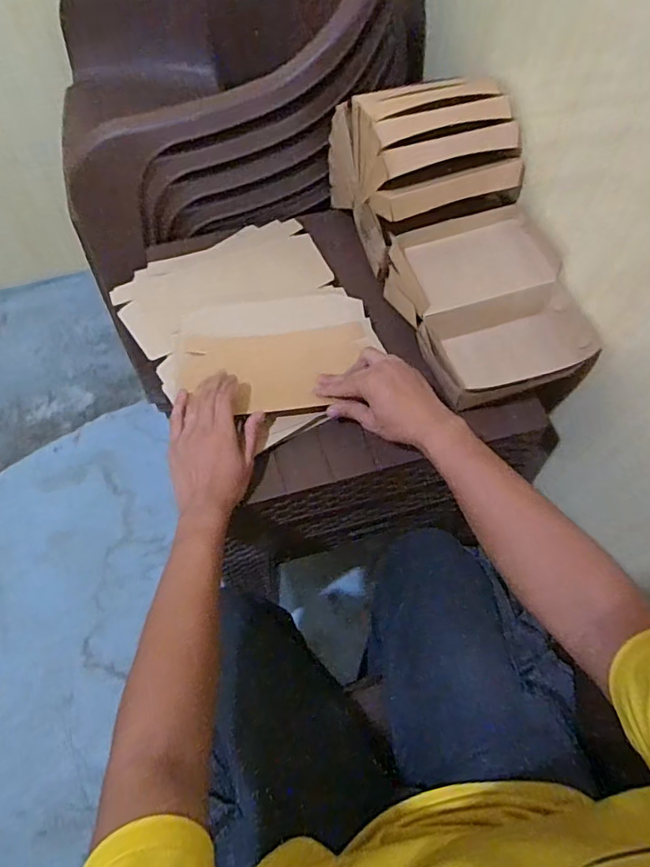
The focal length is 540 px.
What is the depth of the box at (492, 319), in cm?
68.8
